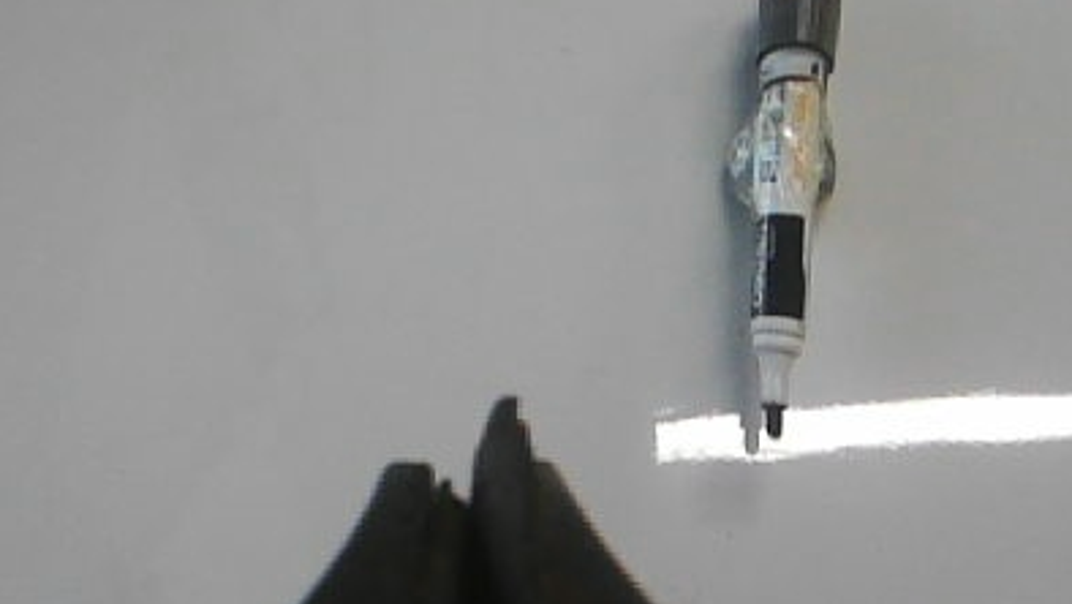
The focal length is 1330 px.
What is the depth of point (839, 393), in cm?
36.9
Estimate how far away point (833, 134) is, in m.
0.386
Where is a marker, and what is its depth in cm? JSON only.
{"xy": [784, 161], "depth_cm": 36.2}
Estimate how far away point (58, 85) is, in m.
0.410
